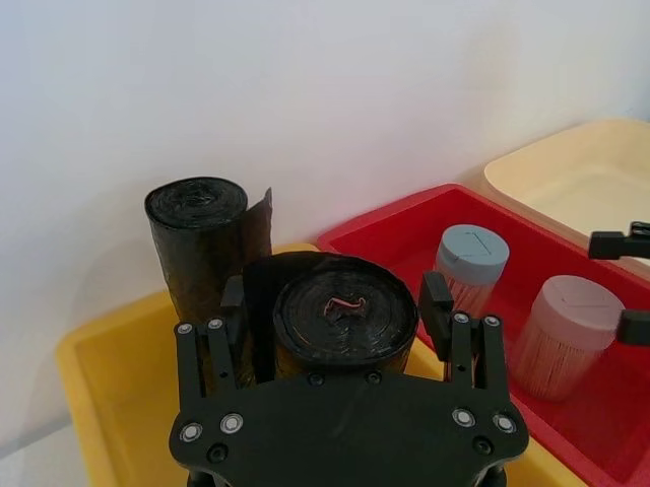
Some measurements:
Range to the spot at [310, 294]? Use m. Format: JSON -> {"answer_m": 0.151}
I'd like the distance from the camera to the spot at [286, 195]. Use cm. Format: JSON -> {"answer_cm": 29.0}
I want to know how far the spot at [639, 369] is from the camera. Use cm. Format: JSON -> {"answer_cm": 30.6}
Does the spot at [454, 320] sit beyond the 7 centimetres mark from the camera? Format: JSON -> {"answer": true}
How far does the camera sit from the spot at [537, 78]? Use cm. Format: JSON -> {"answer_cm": 43.1}
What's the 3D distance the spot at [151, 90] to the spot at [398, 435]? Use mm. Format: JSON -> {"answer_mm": 192}
